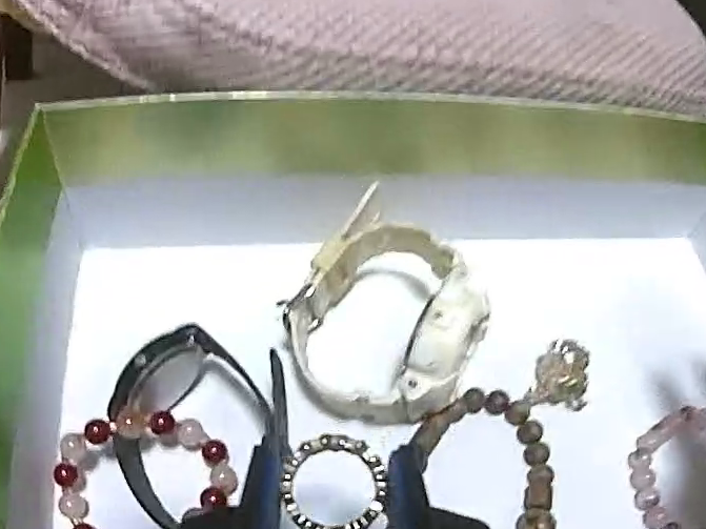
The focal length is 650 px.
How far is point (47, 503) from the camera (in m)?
0.172
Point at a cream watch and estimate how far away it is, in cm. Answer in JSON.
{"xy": [448, 331], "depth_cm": 18.3}
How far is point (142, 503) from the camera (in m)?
0.175
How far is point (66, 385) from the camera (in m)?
0.201
